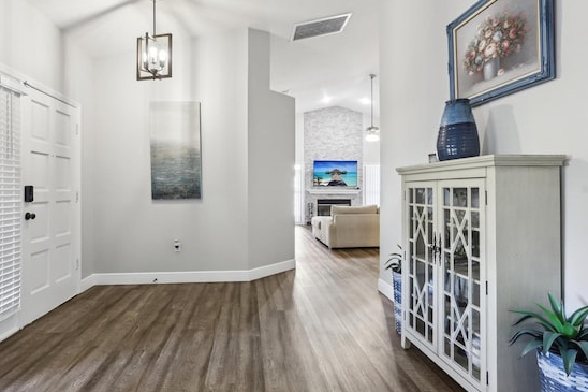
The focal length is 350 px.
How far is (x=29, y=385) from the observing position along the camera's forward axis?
1.89m

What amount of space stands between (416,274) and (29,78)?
3.32 m

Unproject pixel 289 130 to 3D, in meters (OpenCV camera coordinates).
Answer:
(-0.07, -0.87, 4.63)

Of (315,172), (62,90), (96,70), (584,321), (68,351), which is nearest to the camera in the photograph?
(584,321)

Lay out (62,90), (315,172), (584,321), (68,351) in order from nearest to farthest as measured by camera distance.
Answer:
(584,321)
(68,351)
(62,90)
(315,172)

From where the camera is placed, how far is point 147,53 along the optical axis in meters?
2.66

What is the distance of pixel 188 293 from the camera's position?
11.9ft

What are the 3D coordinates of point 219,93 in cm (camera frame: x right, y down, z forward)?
(-89, -121, 407)

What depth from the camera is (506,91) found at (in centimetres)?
197

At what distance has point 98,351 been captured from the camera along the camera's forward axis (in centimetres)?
229

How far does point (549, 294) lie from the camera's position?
5.02ft

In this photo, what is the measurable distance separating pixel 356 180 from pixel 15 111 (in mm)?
9157

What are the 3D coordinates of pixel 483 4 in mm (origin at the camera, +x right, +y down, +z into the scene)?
(1121, -1137, 2115)

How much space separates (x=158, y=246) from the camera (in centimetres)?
402

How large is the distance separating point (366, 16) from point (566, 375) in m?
4.08

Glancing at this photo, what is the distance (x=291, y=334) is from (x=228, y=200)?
1.93 meters

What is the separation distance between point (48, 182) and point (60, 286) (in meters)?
1.01

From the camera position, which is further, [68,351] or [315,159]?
[315,159]

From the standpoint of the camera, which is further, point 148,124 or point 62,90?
point 148,124

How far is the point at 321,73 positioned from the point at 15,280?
18.3 feet

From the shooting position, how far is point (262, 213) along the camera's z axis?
430 centimetres

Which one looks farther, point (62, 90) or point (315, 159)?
point (315, 159)

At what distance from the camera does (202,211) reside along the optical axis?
4.07 meters
